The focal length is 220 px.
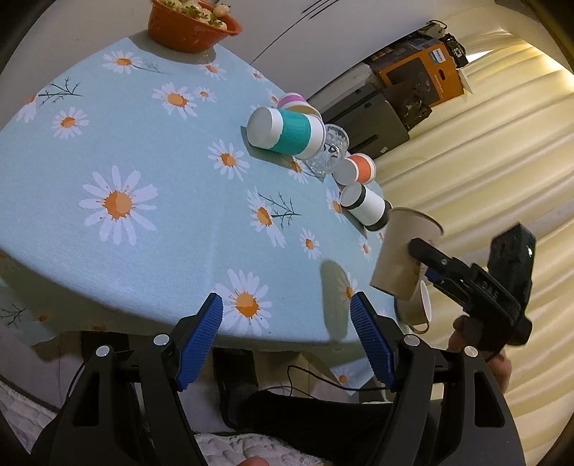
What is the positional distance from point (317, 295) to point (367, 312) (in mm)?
166

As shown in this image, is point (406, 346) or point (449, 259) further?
point (449, 259)

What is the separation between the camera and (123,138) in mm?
140

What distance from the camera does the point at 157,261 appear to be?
0.457ft

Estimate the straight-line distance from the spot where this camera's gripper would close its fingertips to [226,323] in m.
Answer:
0.07

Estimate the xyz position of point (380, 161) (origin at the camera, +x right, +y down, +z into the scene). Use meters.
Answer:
(0.596, -0.508, 1.287)

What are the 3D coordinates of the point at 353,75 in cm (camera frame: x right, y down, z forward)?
(45.4, -113.4, 117.0)

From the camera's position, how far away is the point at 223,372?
0.49 metres

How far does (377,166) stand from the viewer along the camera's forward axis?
4.252ft

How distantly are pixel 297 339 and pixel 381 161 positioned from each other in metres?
1.37

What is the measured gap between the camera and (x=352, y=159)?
0.42 metres

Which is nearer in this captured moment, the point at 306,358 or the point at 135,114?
the point at 135,114

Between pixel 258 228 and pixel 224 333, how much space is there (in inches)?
4.38

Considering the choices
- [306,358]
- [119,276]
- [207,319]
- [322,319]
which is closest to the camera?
[207,319]

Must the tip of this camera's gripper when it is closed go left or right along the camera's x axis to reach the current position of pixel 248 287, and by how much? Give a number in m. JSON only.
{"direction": "left", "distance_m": 0.035}

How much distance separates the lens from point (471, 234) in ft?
2.48

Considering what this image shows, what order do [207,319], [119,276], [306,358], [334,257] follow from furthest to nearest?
[306,358]
[334,257]
[119,276]
[207,319]

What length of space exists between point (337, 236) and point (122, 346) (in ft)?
1.64

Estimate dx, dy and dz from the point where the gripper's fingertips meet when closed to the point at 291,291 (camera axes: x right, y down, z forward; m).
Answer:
(0.003, 0.019, 0.098)

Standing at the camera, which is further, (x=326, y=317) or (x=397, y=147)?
(x=397, y=147)

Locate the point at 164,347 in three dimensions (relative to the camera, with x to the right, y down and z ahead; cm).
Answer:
(-4.7, 4.1, 6.7)

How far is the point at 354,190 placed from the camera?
1.260 ft

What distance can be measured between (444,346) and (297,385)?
2.171 ft

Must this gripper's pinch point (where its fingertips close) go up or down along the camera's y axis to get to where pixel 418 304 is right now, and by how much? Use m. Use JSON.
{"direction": "down", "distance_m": 0.100}

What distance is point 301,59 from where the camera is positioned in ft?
3.75

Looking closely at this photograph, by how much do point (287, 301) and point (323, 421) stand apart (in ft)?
0.96

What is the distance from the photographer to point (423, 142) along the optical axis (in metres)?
1.08
